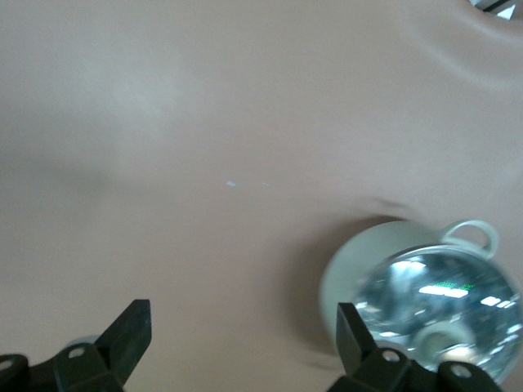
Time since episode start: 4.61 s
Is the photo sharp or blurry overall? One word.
Sharp
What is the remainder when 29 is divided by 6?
It is 5
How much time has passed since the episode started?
4.61 s have passed since the episode started.
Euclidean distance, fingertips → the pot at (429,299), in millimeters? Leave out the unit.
373
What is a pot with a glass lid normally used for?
Cooking food
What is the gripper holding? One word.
Nothing
